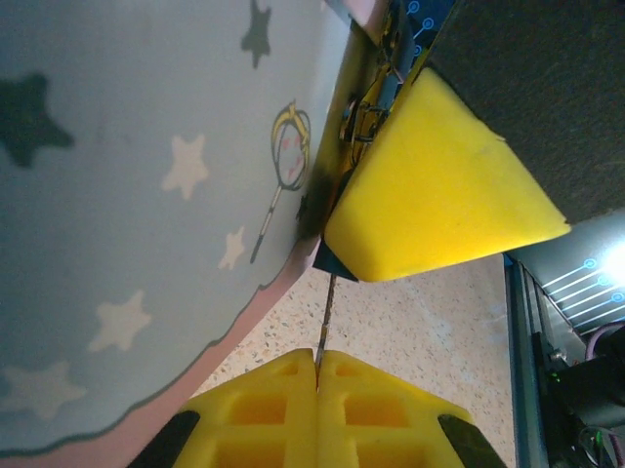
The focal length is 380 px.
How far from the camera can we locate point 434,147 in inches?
2.50

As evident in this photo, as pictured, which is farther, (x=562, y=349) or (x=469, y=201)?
(x=562, y=349)

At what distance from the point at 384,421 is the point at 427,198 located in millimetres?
43

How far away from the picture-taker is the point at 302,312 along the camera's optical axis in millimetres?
216

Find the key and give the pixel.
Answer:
(327, 312)

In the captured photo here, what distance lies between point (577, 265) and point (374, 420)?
71.6 centimetres

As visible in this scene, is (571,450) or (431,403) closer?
(431,403)

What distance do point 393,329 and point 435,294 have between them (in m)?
0.100

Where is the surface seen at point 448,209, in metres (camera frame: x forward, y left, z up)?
(0.066, -0.024, 0.004)

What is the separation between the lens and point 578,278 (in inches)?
25.38

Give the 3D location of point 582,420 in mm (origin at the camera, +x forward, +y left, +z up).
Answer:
(378, -272, -189)

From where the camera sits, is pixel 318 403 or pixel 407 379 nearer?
pixel 318 403

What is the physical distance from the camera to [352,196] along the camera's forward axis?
7.3 centimetres

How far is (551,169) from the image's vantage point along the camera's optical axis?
0.202 feet

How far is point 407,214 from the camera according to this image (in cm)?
6.9

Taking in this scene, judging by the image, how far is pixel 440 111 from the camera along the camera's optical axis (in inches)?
2.44

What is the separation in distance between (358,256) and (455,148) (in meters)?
0.027

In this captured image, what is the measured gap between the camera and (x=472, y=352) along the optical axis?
34.0cm
